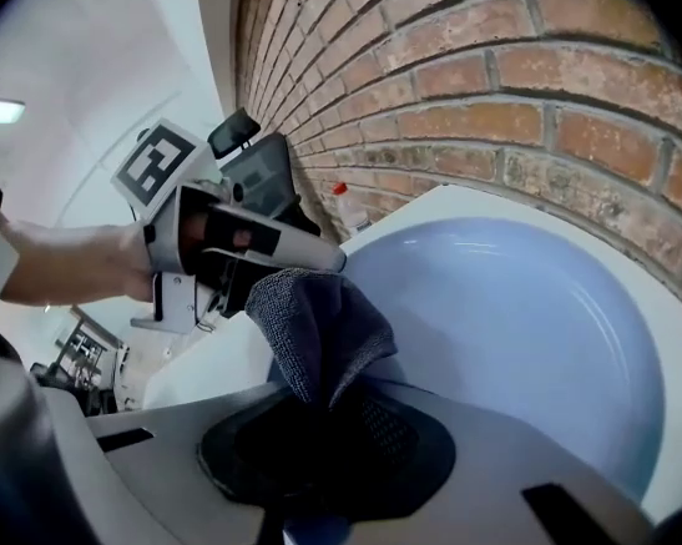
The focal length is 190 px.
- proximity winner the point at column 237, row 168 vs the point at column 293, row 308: the point at column 293, row 308
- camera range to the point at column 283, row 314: 91 mm
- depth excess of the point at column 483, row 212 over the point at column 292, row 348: 122 mm
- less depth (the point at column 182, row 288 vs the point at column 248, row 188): the point at column 182, row 288
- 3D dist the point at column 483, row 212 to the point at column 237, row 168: 1089 mm
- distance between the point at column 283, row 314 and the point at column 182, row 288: 78 mm
